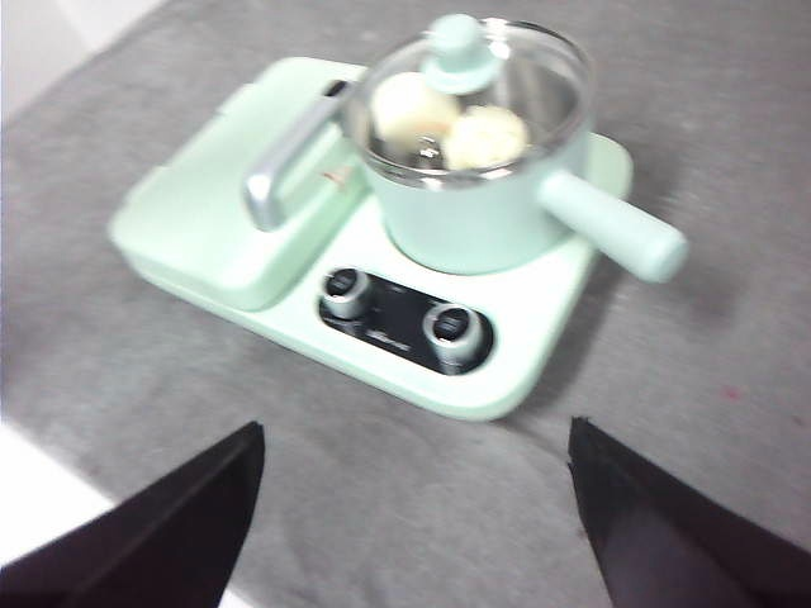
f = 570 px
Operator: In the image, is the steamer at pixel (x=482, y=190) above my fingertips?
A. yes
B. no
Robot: A
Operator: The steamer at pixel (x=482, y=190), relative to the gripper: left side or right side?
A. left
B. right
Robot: B
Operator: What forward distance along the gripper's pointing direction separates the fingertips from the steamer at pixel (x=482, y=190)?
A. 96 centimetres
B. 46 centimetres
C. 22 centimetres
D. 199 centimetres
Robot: C
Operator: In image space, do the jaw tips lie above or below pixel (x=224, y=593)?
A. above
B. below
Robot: A
